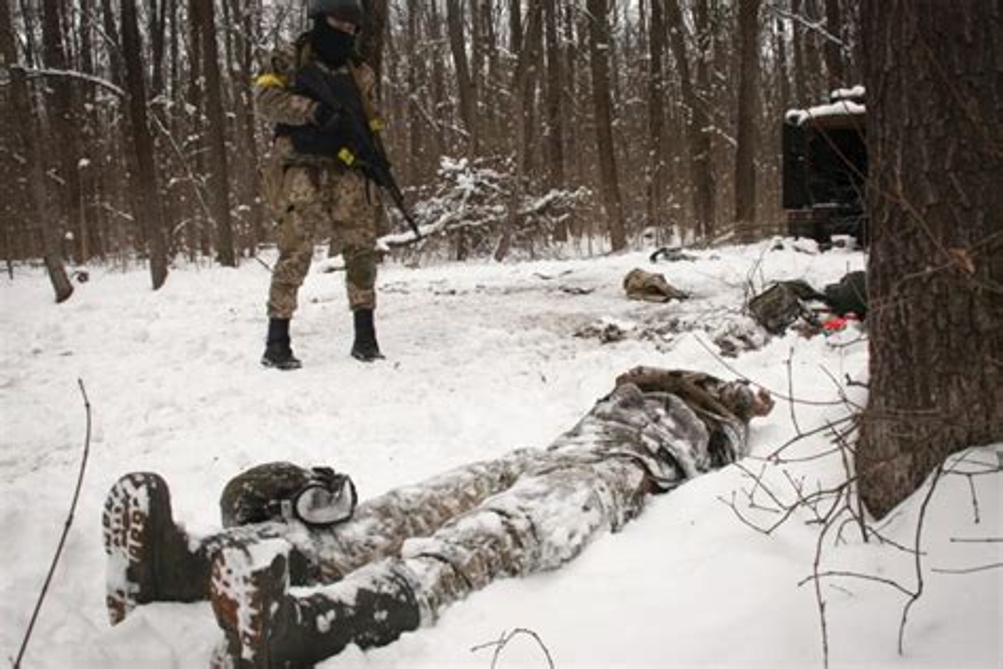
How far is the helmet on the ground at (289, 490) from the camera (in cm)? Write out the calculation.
Edge pixels: (221, 494), (358, 495)
True size ≈ 34.5 cm
Size in pixels = √((358 - 221)² + (495 - 494)²) = 137 px
Focal length ≈ 800 px
Distance = focal length × true size / size in pixels = 800 × 34.5 / 137 = 201.5 cm
